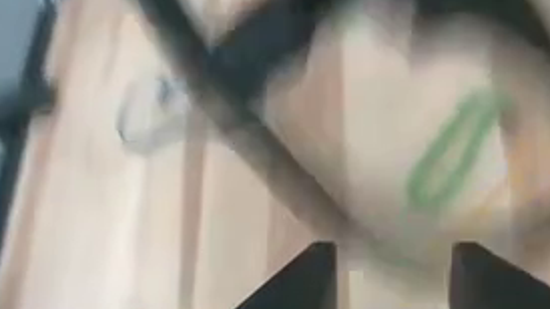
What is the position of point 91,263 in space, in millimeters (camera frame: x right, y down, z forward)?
(-110, 66, 404)

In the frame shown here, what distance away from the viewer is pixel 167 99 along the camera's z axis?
1.458 feet

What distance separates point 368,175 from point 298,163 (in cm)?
4.4

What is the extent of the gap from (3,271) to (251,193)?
0.171 meters

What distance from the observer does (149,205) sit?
408mm

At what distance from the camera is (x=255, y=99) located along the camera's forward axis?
0.624 ft

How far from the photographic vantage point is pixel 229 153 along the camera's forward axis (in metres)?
0.404

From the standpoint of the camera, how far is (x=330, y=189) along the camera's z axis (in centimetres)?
36.7

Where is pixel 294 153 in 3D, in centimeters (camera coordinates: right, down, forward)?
(1.2, 0.0, 38.7)

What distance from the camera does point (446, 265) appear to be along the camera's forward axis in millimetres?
321

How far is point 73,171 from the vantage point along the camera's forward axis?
44.5 cm

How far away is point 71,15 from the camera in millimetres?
526

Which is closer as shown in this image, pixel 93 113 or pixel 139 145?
pixel 139 145

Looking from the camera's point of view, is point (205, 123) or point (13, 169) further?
point (13, 169)

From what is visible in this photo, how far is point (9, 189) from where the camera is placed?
458 millimetres

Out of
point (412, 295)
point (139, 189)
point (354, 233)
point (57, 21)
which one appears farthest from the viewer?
point (57, 21)

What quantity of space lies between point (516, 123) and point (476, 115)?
0.074 feet

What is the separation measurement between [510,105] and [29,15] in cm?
42.6

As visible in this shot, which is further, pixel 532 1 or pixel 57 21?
pixel 57 21

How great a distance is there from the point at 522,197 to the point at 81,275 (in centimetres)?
26.0

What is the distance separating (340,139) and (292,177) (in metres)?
0.036

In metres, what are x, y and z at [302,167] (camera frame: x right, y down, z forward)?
(0.017, 0.008, 0.380)

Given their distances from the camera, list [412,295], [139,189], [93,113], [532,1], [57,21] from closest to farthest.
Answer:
1. [532,1]
2. [412,295]
3. [139,189]
4. [93,113]
5. [57,21]
